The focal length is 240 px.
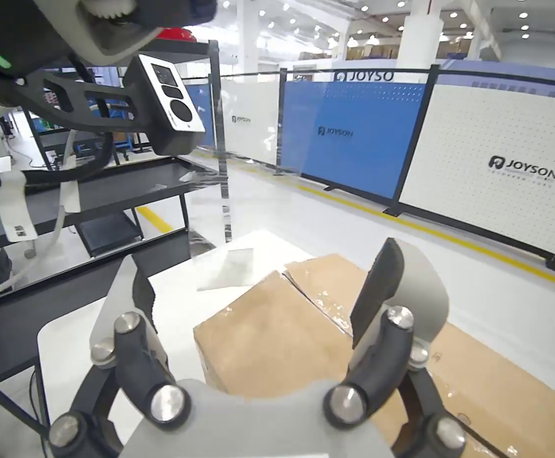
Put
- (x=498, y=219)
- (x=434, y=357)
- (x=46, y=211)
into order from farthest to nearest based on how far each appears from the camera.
(x=498, y=219) > (x=46, y=211) > (x=434, y=357)

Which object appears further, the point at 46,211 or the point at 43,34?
the point at 46,211

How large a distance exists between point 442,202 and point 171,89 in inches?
93.11

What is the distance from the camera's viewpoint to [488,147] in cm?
168.6

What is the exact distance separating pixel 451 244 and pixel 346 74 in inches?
68.13

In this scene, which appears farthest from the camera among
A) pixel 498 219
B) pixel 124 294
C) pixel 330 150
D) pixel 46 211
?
pixel 330 150

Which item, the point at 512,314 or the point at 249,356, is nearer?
the point at 249,356

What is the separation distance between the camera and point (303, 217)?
6.975ft

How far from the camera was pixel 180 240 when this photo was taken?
105.5cm

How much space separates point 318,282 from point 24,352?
81.8cm

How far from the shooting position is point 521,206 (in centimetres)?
166.5

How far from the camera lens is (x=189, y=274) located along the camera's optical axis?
564mm

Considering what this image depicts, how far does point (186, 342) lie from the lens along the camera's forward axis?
0.41 meters

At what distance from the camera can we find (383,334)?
0.237ft

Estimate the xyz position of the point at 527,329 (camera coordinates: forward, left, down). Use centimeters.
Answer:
(119.6, -131.5, 52.7)

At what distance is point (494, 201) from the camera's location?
1.77 metres

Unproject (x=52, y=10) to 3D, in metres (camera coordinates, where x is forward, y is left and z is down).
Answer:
(0.068, 0.073, -0.072)

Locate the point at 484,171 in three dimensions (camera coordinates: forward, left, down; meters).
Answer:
(1.750, -1.534, -0.413)

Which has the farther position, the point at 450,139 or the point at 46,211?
the point at 450,139

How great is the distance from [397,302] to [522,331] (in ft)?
5.65

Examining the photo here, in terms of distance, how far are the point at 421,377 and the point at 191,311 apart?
46.4 centimetres

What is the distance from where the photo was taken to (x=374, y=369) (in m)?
0.07

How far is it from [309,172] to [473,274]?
1.84 meters
